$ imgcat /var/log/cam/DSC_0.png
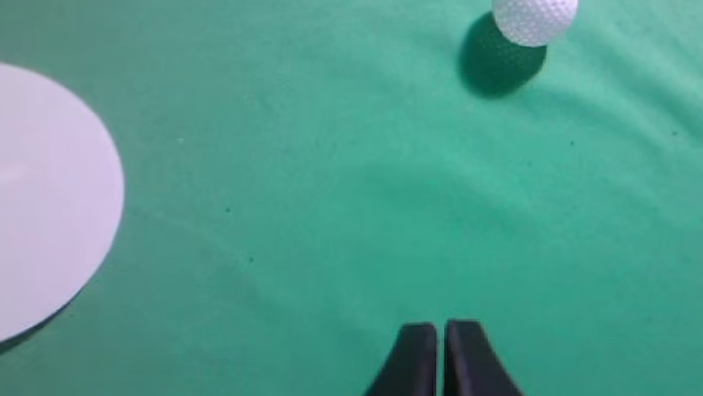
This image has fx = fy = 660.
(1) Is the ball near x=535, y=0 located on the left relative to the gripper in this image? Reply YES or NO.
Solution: NO
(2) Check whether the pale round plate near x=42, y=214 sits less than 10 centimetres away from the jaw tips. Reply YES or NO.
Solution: NO
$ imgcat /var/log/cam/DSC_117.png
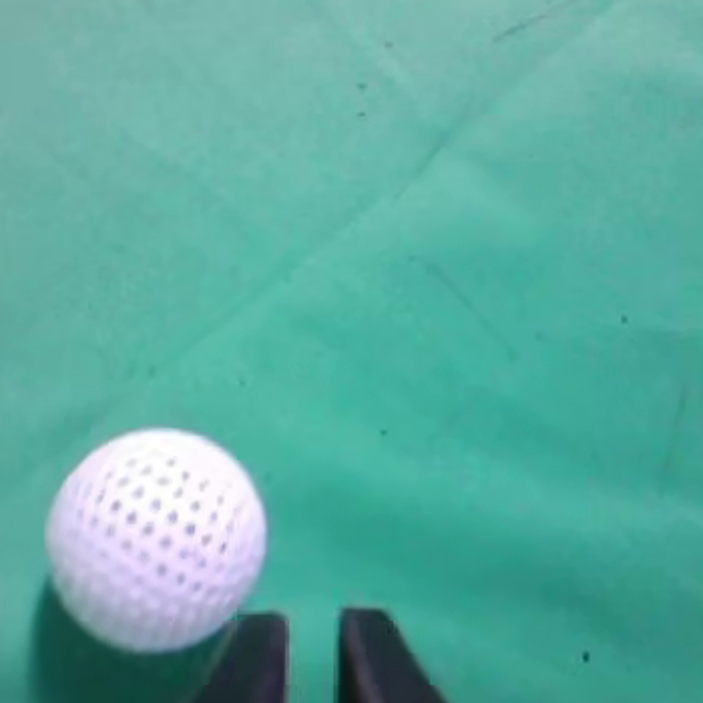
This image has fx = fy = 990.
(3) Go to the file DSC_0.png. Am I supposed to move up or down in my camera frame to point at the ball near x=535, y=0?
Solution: up
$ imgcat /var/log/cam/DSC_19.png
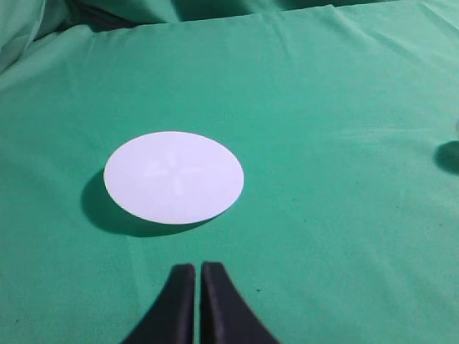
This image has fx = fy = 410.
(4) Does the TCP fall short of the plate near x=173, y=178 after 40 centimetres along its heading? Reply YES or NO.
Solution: NO
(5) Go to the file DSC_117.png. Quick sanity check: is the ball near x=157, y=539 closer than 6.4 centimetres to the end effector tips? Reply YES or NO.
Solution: YES
